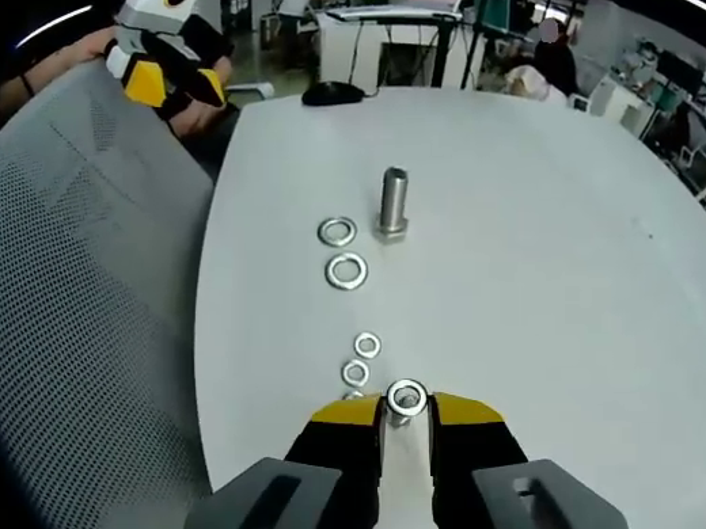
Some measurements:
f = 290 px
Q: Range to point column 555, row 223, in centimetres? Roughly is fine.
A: Approx. 27 centimetres.
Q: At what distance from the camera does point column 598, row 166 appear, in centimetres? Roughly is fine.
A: Approx. 38 centimetres.
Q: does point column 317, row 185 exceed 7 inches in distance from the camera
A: Yep.
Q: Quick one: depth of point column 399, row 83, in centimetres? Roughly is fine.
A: Approx. 193 centimetres.
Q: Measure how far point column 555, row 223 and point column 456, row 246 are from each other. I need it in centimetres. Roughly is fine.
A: Approx. 14 centimetres.
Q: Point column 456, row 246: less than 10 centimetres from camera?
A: Nope.
